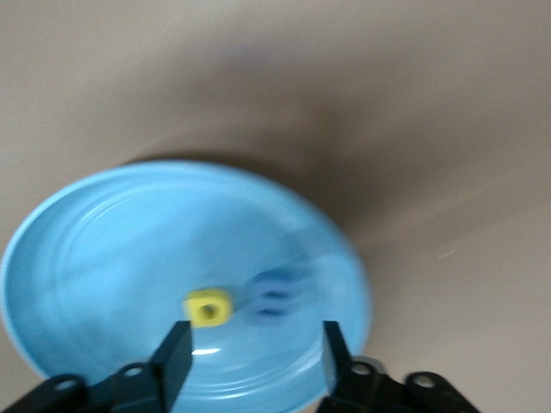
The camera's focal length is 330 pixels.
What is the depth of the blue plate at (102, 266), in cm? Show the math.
Actual size ~ 18.9 cm
Opposite edges: (13, 237), (366, 334)
Apparent size = sqrt((366 - 13)**2 + (334 - 237)**2) = 366 px
Distance = focal length * actual size / apparent size = 330 * 18.9 / 366 = 17.0 cm
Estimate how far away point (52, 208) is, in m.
0.16
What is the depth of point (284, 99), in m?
0.16
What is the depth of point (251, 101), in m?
0.16
